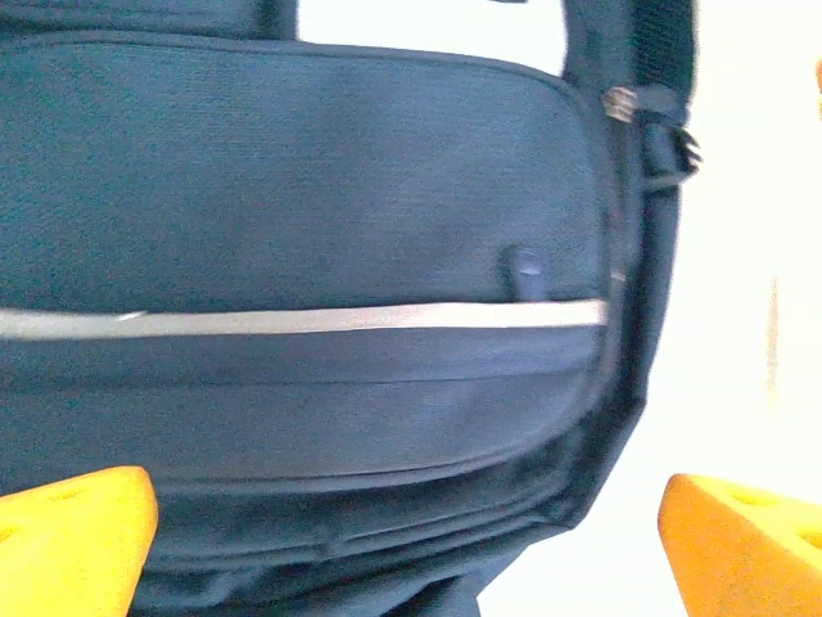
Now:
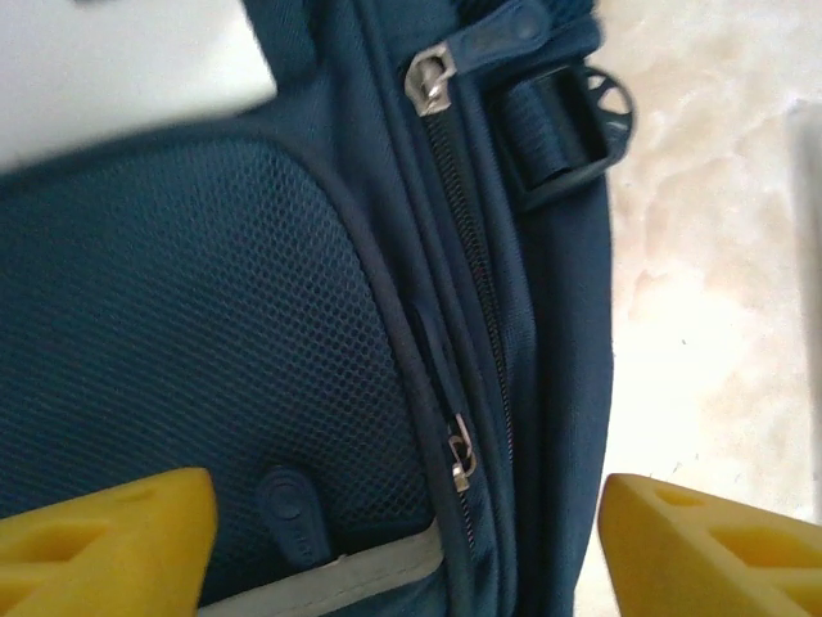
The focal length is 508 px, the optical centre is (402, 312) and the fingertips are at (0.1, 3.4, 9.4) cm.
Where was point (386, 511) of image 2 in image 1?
[579, 287]
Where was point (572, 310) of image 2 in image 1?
[660, 243]
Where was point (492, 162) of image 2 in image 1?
[638, 154]
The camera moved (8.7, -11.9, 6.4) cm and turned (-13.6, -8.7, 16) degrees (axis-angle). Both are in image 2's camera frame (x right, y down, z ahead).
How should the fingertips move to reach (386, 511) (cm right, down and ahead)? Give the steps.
In image 1: (579, 287)
Lens distortion: small
Without the rotation = (579, 287) rotated by (13.6, 8.7, -16) degrees = (649, 91)
Parallax in y = 91 - 511 = -420 px
Pixels from centre = 91 - 312 = -221 px
Depth = (focal length × move down - pixels from centre × move ahead) / parallax = (508 × (-11.9) - (-221) × 6.4) / (-420) = (-6045.2 - (-1414.4)) / (-420) = -4630.8 / (-420) = 11.0 cm
Right of the camera = (x - centre x) × depth / focal length = (386 - 402) × 11.0 / 508 = -0.3 cm
Down from the camera = (y - centre y) × depth / focal length = (511 - 312) × 11.0 / 508 = 4.3 cm
Offset = (right, down, depth) - fingertips = (-0.3, 4.3, 11.0) - (0.1, 3.4, 9.4) = (-0.4, 0.9, 1.6) cm
Would closing now pinch that exact spot? maybe
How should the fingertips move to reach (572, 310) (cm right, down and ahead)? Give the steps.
In image 1: (660, 243)
Lens distortion: small
Without the rotation = (660, 243) rotated by (13.6, 8.7, -16) degrees = (739, 5)
Parallax in y = 5 - 310 = -305 px
Pixels from centre = 5 - 312 = -307 px
Depth = (focal length × move down - pixels from centre × move ahead) / parallax = (508 × (-11.9) - (-307) × 6.4) / (-305) = (-6045.2 - (-1964.8)) / (-305) = -4080.4 / (-305) = 13.4 cm
Right of the camera = (x - centre x) × depth / focal length = (572 - 402) × 13.4 / 508 = 4.5 cm
Down from the camera = (y - centre y) × depth / focal length = (310 - 312) × 13.4 / 508 = -0.1 cm
Offset = (right, down, depth) - fingertips = (4.5, -0.1, 13.4) - (0.1, 3.4, 9.4) = (4.4, -3.5, 4.0) cm
Would closing now pinch that exact spot? no
